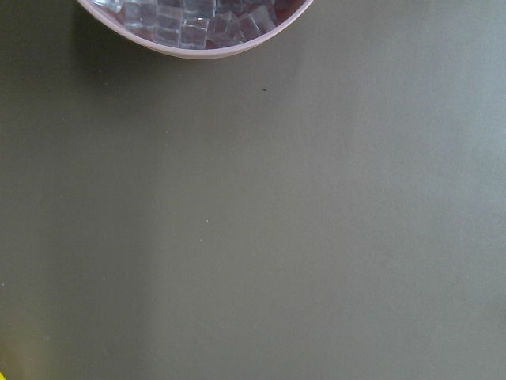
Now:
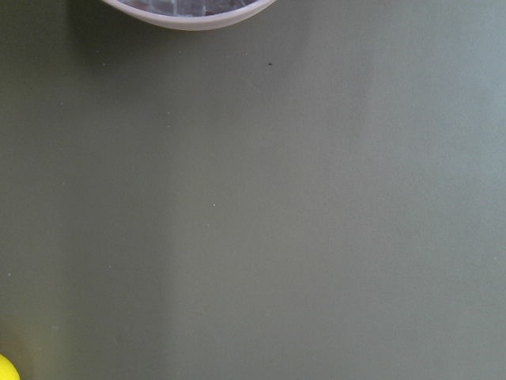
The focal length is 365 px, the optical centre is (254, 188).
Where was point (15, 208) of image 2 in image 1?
[12, 219]
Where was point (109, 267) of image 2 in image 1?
[103, 278]
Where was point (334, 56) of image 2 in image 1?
[324, 85]
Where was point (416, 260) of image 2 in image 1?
[395, 277]
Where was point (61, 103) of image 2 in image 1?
[62, 119]
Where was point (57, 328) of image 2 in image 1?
[48, 338]
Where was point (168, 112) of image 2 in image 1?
[165, 131]
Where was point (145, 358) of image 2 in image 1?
[135, 368]
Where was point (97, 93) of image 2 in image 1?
[98, 111]
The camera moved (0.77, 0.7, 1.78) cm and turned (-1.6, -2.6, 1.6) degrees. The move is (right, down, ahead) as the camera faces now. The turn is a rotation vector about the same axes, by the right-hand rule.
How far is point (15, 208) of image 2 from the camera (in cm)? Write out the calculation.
Match in image 1: (12, 219)
Lens distortion: small
Corrected for the turn = (12, 219) rotated by (1.6, 2.6, -1.6) degrees = (36, 214)
Shift in x = 36 − 15 = 21 px
Pixels from centre = 36 − 254 = -218 px
Depth = (focal length × move right − pixels from centre × move ahead) / shift = (365 × 0.77 − (-218) × 1.78) / 21 = (281.05 − (-388.04)) / 21 = 669.09 / 21 = 31.9 cm
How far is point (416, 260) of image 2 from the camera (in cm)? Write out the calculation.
Match in image 1: (395, 277)
Lens distortion: small
Corrected for the turn = (395, 277) rotated by (1.6, 2.6, -1.6) degrees = (416, 264)
Shift in y = 264 − 260 = 4 px, too small to triangulate
Depth ≈ 34.8 cm
